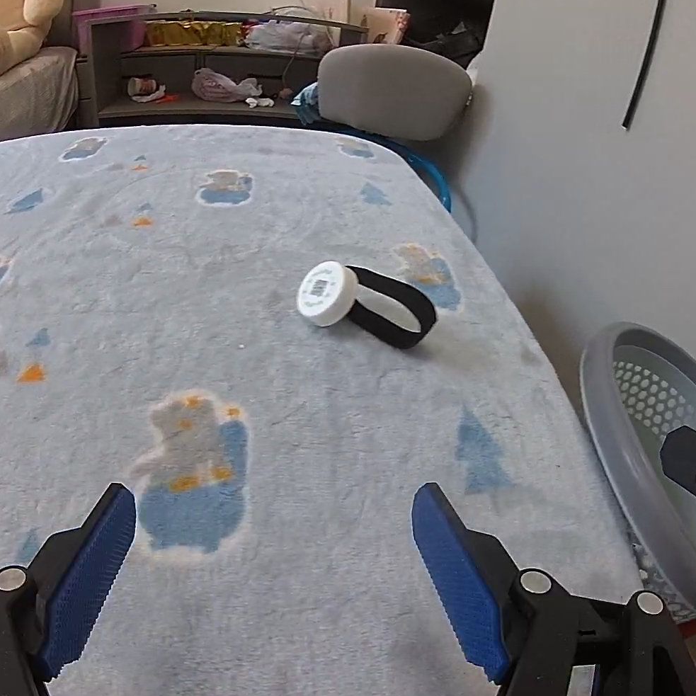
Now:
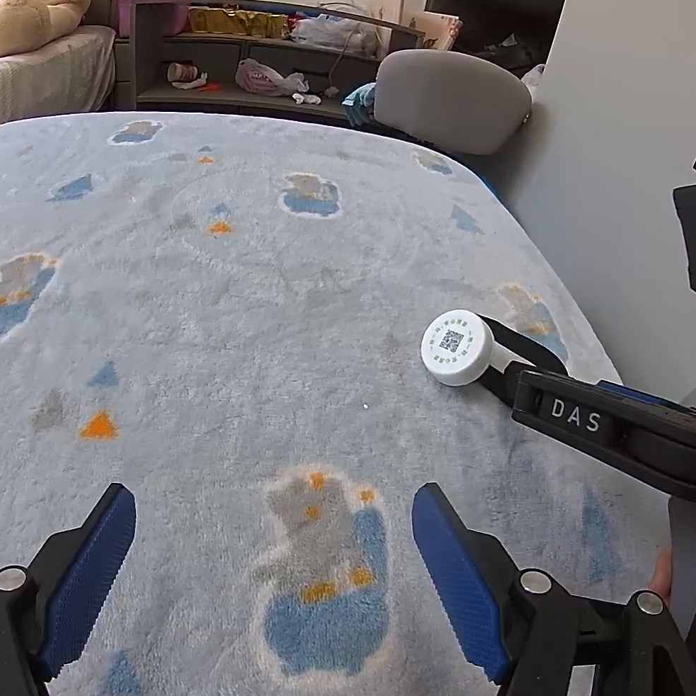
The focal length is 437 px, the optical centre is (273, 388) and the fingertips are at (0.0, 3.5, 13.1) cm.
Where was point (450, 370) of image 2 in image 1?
[316, 311]
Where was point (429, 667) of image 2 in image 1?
[281, 551]
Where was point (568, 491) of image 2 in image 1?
[443, 411]
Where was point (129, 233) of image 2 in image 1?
[68, 233]
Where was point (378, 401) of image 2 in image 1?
[254, 341]
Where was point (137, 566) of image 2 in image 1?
[49, 467]
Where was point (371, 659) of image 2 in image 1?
[226, 540]
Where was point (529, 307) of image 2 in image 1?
[425, 262]
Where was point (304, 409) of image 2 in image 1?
[189, 351]
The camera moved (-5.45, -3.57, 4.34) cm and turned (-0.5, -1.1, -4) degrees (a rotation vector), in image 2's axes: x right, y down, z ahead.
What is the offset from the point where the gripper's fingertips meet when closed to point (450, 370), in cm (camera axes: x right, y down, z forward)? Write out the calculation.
In image 1: (316, 311)
Lens distortion: too large to triangulate
Depth by eye ≈ 20.4 cm
Right of the camera ≈ 8.8 cm
Down from the camera ≈ -0.9 cm
Offset = (right, down, depth) - fingertips = (8.8, -0.9, 20.4) - (0.0, 3.5, 13.1) = (8.8, -4.4, 7.3) cm
Between the fingers? no
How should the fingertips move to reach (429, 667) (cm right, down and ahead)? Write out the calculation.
In image 1: (281, 551)
Lens distortion: too large to triangulate
Depth by eye ≈ 12.8 cm
Right of the camera ≈ 5.7 cm
Down from the camera ≈ 10.1 cm
Offset = (right, down, depth) - fingertips = (5.7, 10.1, 12.8) - (0.0, 3.5, 13.1) = (5.7, 6.6, -0.3) cm
Between the fingers? no
